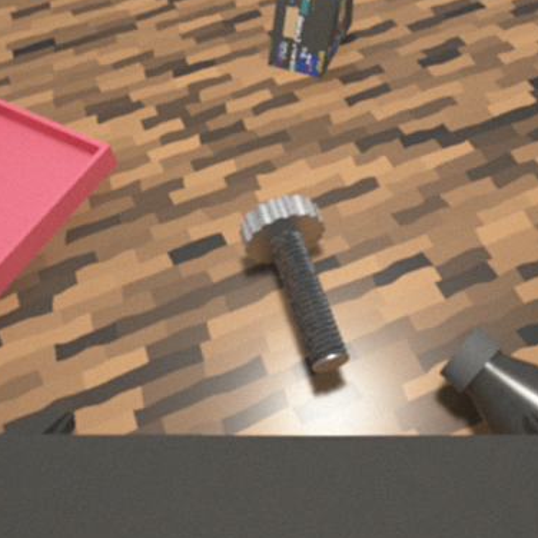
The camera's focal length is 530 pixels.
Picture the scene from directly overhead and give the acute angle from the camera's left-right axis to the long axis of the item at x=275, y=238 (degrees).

74

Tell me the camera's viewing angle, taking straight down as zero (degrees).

29

